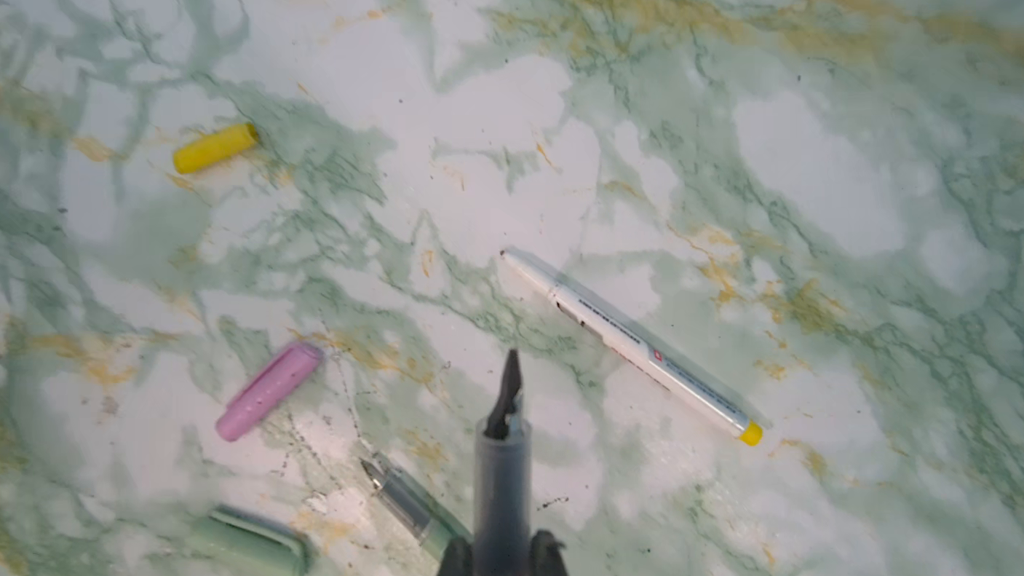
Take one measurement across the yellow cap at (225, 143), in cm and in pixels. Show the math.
Real span ≈ 4.4 cm
Edges: (174, 164), (256, 131)
Apparent span = √((256 − 174)² + (164 − 131)²) = 88 px
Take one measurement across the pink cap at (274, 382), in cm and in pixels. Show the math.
Real span ≈ 6.0 cm
Edges: (221, 436), (312, 345)
Apparent span = √((312 − 221)² + (436 − 345)²) = 129 px
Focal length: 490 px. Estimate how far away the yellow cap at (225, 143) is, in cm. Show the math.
Distance = focal length × real span / apparent span = 490 × 4.4 / 88 = 24.5 cm
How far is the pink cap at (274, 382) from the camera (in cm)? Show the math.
Distance = focal length × real span / apparent span = 490 × 6.0 / 129 = 22.8 cm
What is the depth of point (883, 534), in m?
0.20
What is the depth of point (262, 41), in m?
0.24
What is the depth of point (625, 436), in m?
0.21
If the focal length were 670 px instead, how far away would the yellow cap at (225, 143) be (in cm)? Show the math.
Distance = focal length × real span / apparent span = 670 × 4.4 / 88 = 33.5 cm
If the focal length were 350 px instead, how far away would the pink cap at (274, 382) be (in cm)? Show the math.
Distance = focal length × real span / apparent span = 350 × 6.0 / 129 = 16.3 cm
